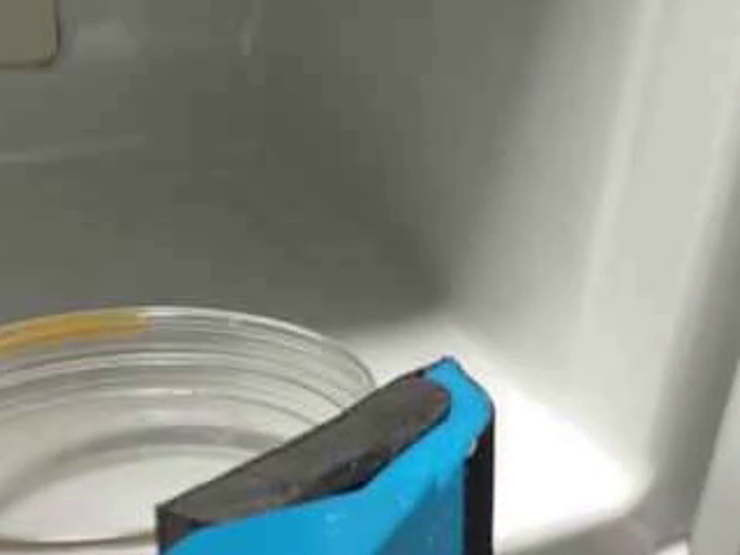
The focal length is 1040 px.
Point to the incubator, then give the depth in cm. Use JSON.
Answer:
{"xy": [454, 89], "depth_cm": 33.0}

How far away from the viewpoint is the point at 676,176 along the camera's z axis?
0.239 meters

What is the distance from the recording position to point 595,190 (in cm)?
26.8

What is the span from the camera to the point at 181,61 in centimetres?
44.1

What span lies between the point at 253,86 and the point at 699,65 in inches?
10.18

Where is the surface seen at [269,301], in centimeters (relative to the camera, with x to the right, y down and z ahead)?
(-3.5, 0.9, 36.7)

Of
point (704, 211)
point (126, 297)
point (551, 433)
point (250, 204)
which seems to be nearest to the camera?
point (704, 211)

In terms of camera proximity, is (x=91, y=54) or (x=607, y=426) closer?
(x=607, y=426)

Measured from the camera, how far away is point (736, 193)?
22.4 centimetres

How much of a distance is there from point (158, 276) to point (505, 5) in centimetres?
16.0

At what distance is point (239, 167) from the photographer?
18.28 inches

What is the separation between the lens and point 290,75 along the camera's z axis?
43.3cm

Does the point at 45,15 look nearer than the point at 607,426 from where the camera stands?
No

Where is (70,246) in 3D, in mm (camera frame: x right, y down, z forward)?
(-111, -12, 393)

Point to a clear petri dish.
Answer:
[84,433]

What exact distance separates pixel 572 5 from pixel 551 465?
0.123 m

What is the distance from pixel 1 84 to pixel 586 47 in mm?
258

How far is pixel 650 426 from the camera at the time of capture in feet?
0.839

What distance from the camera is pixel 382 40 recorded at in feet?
1.209
